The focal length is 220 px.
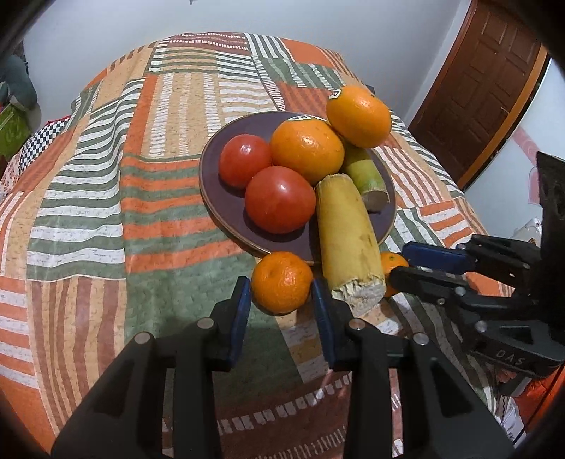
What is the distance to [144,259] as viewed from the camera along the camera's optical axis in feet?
0.426

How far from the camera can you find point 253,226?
0.532 ft

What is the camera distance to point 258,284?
0.120m

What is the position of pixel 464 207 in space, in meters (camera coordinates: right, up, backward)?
(0.296, 0.035, -0.264)

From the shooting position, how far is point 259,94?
0.943 ft

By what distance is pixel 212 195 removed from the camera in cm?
16.3

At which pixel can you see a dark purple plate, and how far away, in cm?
[211,176], 17.4 cm

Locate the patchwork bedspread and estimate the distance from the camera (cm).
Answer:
(105, 211), 14.9 cm

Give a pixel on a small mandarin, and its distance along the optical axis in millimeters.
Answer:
(281,287), 115 millimeters

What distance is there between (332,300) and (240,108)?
26.3 centimetres

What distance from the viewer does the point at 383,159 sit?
0.257 metres

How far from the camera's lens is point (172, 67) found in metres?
0.245

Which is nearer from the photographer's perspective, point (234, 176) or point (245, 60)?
point (234, 176)

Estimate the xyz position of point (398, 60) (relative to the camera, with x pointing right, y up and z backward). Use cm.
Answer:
(92.3, 134.3, -116.1)

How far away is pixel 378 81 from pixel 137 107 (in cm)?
180.3

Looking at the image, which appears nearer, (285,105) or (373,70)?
(285,105)

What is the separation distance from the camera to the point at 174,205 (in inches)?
6.36

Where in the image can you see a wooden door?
[487, 81]

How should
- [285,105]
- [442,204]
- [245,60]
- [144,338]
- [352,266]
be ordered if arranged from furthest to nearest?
1. [245,60]
2. [285,105]
3. [442,204]
4. [352,266]
5. [144,338]

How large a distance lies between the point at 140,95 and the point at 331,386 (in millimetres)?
366

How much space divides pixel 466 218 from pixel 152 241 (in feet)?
1.301
